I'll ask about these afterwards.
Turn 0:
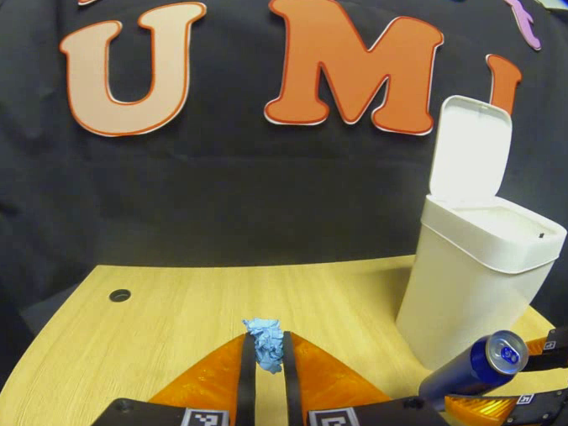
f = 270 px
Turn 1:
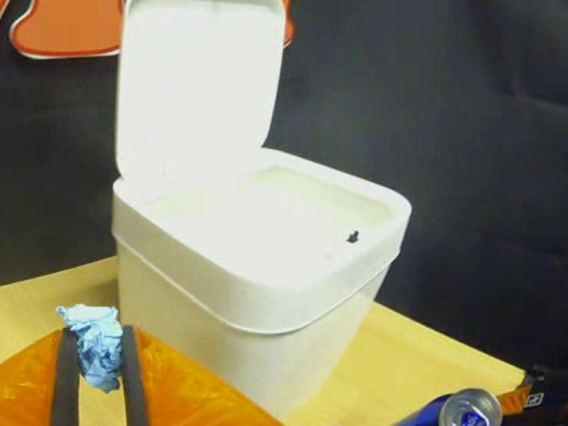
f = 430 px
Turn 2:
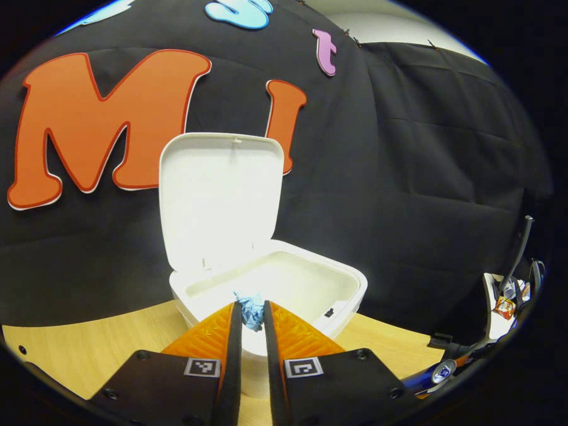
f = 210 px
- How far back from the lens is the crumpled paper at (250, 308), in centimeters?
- The crumpled paper at (250, 308) lies at roughly 12.7 centimetres from the camera.
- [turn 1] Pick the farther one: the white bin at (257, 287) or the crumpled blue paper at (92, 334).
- Comparing the crumpled blue paper at (92, 334) and the white bin at (257, 287), the more distant object is the white bin.
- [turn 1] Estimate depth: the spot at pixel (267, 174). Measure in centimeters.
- From where the picture was taken, the spot at pixel (267, 174) is about 44.7 centimetres away.
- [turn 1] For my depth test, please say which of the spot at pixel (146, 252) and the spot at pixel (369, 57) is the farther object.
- Looking at the spot at pixel (146, 252) and the spot at pixel (369, 57), the one further back is the spot at pixel (369, 57).
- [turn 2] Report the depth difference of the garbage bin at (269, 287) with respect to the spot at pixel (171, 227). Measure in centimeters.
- The depth of the garbage bin at (269, 287) exceeds that of the spot at pixel (171, 227) by 12.6 centimetres.
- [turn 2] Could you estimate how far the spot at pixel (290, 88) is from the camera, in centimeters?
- The camera sees the spot at pixel (290, 88) at a depth of 50.1 centimetres.
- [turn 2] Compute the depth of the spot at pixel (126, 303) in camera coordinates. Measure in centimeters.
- The camera is separated from the spot at pixel (126, 303) by 32.2 centimetres.
